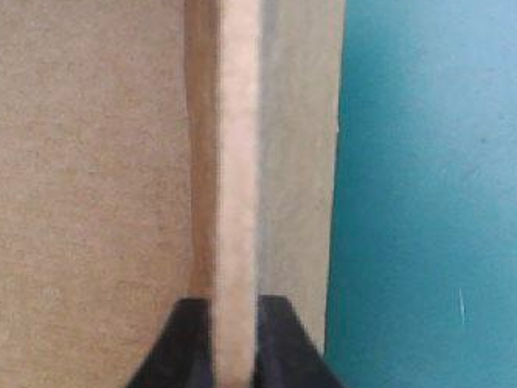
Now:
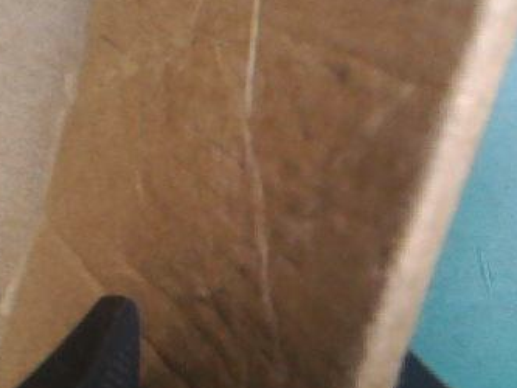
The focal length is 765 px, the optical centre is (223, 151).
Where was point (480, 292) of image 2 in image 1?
[458, 320]
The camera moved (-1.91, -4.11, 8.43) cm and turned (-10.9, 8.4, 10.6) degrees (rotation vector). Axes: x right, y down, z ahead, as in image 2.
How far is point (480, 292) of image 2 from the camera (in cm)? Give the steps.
Same point in image 1: (458, 320)
Lens distortion: small
Corrected for the turn = (458, 320) rotated by (10.9, -8.4, -10.6) degrees = (349, 136)
Disparity in y = 136 − 292 = -156 px
Pixels from centre = 136 − 151 = -15 px
Depth = (focal length × move down − pixels from centre × move ahead) ÷ disparity = (765 × (-4.11) − (-15) × 8.43) ÷ (-156) = (-3144.15 − (-126.45)) ÷ (-156) = -3017.7 ÷ (-156) = 19.3 cm
